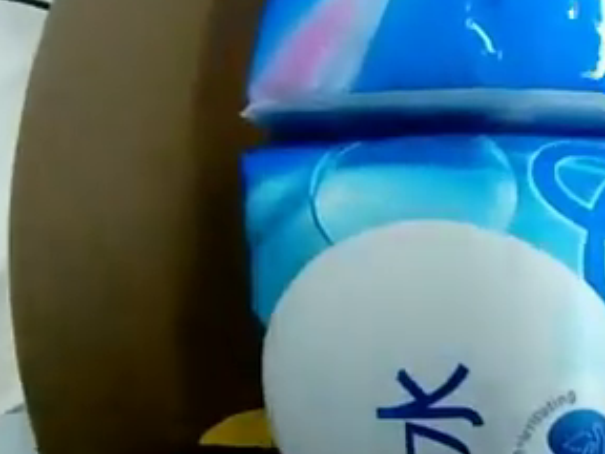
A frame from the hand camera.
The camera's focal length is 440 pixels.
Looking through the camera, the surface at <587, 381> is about five centimetres away.
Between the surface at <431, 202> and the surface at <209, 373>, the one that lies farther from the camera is the surface at <209, 373>.
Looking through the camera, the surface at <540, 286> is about six centimetres away.
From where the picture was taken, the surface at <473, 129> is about eight centimetres away.
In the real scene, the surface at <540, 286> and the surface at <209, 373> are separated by eight centimetres, point to point.
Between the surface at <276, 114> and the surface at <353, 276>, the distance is four centimetres.
